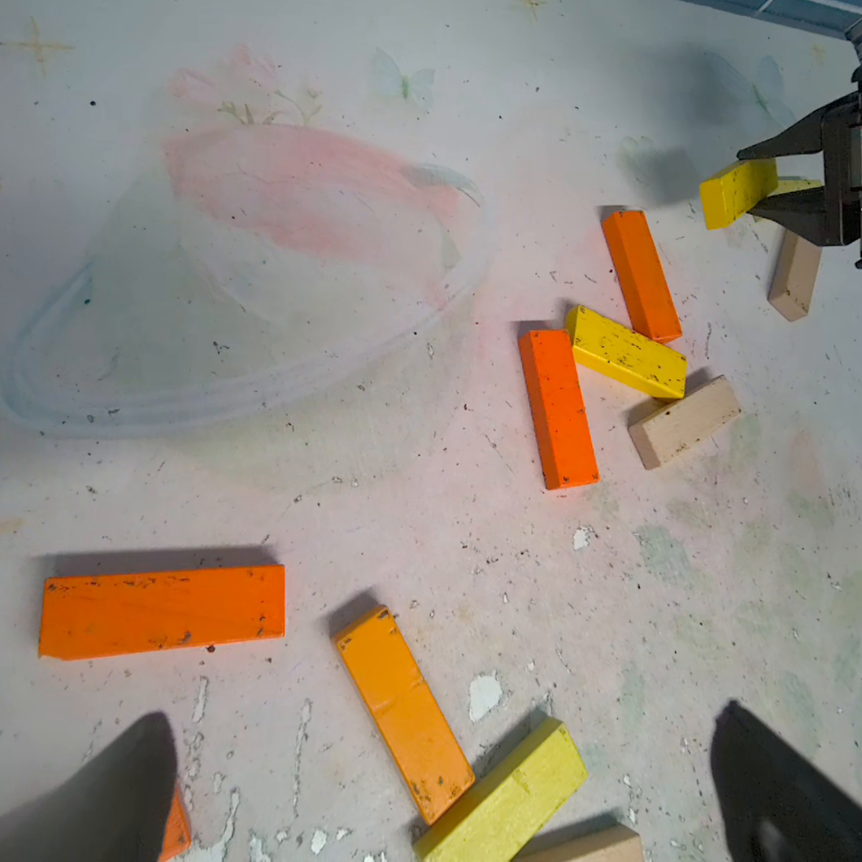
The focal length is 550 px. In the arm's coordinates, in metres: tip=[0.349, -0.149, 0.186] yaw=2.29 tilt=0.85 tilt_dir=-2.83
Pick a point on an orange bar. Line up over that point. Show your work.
Orange bar: pixel (180, 609)
Spot straight below the gripper: (285, 634)
Offset right in the picture ~ -0.045 m
Offset up in the picture ~ 0.011 m
Picture right, in the arm's axes = (cos(yaw), sin(yaw)) = (cos(2.29), sin(2.29)) = (-0.659, 0.752)
Picture up, in the arm's axes = (-sin(yaw), cos(yaw)) = (-0.752, -0.659)
Move = offset right * picture right + offset up * picture up = -0.045 * (-0.659, 0.752) + 0.011 * (-0.752, -0.659) = (0.021, -0.041) m
Goal = tip + move = (0.349, -0.149) + (0.021, -0.041) = (0.370, -0.190) m
Distance to move = sqrt(0.021**2 + (-0.041)**2) = 0.046 m
Lined up before the move (within 0.02 m)? 0.046 >= 0.02, so no
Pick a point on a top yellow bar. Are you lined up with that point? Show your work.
Top yellow bar: pixel (614, 348)
Spot straight below the gripper: (285, 634)
Offset right in the picture ~ 0.184 m
Offset up in the picture ~ 0.151 m
Picture right, in the arm's axes = (cos(yaw), sin(yaw)) = (cos(2.29), sin(2.29)) = (-0.659, 0.752)
Picture up, in the arm's axes = (-sin(yaw), cos(yaw)) = (-0.752, -0.659)
Move = offset right * picture right + offset up * picture up = 0.184 * (-0.659, 0.752) + 0.151 * (-0.752, -0.659) = (-0.235, 0.039) m
Goal = tip + move = (0.349, -0.149) + (-0.235, 0.039) = (0.114, -0.110) m
Distance to move = sqrt((-0.235)**2 + 0.039**2) = 0.238 m
Lined up (within 0.02 m)? 0.238 >= 0.02, so no
